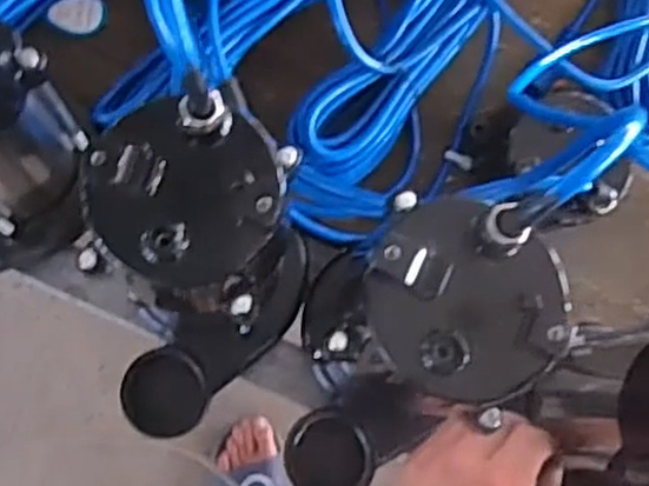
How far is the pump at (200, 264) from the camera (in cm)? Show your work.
Endpoints: (136, 109), (194, 427)
Physical span ≈ 17.1 cm
Span in the image = √((194 − 136)² + (427 − 109)²) = 323 px
Focal length ≈ 820 px
Depth = focal length × physical span ÷ span in the image = 820 × 17.1 ÷ 323 = 43.4 cm
